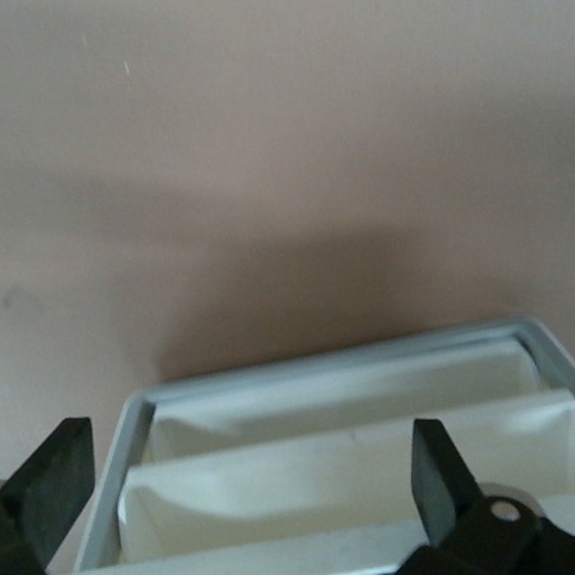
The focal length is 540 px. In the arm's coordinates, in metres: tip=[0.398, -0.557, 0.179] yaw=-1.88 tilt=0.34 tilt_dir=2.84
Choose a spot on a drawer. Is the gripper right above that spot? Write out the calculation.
Drawer: at (367, 465)
Spot straight below the gripper: (267, 220)
Offset right in the picture ~ 0.052 m
Offset up in the picture ~ -0.108 m
Picture right, in the arm's axes = (cos(yaw), sin(yaw)) = (cos(-1.88), sin(-1.88)) = (-0.304, -0.953)
Picture up, in the arm's axes = (-sin(yaw), cos(yaw)) = (0.953, -0.304)
Move = offset right * picture right + offset up * picture up = 0.052 * (-0.304, -0.953) + (-0.108) * (0.953, -0.304) = (-0.119, -0.017) m
Target = tip + move = (0.398, -0.557) + (-0.119, -0.017) = (0.279, -0.574) m
Length of the move = sqrt((-0.119)**2 + (-0.017)**2) = 0.120 m
Lined up (within 0.02 m)? 0.120 >= 0.02, so no
